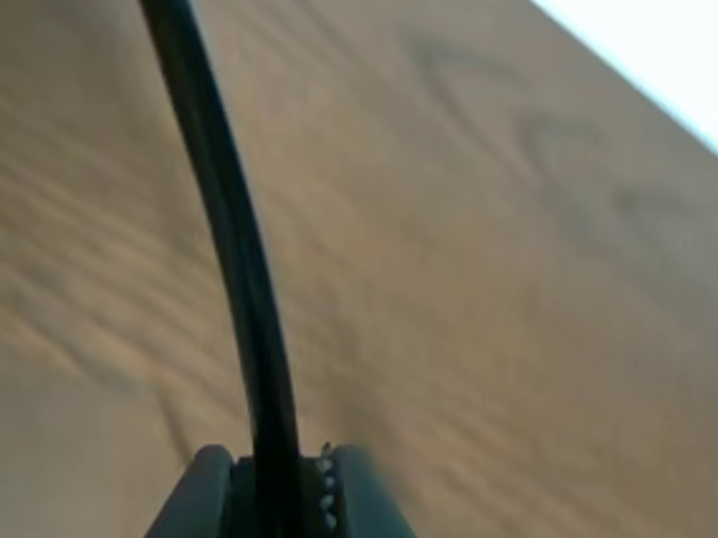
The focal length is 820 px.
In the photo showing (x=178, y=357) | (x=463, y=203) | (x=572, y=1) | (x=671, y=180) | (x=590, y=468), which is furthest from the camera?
(x=671, y=180)

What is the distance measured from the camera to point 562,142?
0.564m

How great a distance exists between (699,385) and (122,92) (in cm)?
46.3

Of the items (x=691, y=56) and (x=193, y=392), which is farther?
(x=691, y=56)

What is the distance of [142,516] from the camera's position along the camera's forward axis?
34.8 centimetres

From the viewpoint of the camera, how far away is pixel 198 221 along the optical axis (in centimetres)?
38.2

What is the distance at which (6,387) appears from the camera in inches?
12.52

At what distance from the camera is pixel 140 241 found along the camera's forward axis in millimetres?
362

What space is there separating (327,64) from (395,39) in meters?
0.057

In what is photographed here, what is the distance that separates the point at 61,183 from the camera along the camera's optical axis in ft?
1.123

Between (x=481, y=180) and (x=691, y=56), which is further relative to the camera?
(x=691, y=56)

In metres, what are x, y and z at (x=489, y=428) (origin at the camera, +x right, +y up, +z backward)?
(0.072, -0.089, -0.483)

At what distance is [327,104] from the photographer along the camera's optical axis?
0.441 metres

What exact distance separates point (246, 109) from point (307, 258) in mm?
81

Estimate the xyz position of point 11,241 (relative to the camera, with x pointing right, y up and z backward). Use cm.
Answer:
(-14.3, 1.1, -32.6)

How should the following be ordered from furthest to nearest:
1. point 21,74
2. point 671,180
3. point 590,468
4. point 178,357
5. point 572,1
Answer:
point 671,180 → point 572,1 → point 590,468 → point 178,357 → point 21,74

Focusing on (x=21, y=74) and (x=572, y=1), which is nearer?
(x=21, y=74)

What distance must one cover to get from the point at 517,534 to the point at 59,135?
33.1cm

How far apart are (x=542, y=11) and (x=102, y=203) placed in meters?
0.358

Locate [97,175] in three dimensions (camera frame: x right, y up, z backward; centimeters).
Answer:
(-11.6, 4.1, -35.3)

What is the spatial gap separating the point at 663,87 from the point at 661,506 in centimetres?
30.5

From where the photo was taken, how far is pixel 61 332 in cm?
33.5

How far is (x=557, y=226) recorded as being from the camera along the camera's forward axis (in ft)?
1.795
